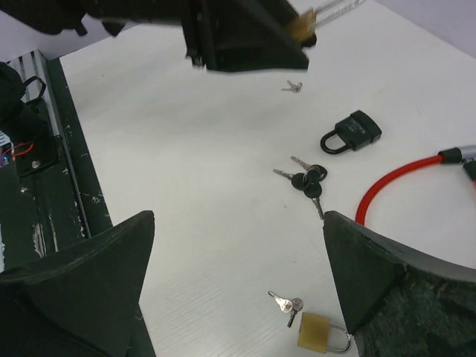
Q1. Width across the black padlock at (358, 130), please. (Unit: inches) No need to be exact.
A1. Around 2 in

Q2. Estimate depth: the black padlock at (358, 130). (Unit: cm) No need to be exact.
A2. Around 45 cm

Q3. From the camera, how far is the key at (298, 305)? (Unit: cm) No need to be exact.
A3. Around 35 cm

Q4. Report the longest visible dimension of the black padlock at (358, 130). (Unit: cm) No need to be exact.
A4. Around 9 cm

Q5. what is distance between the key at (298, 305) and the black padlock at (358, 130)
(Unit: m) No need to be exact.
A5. Around 0.27 m

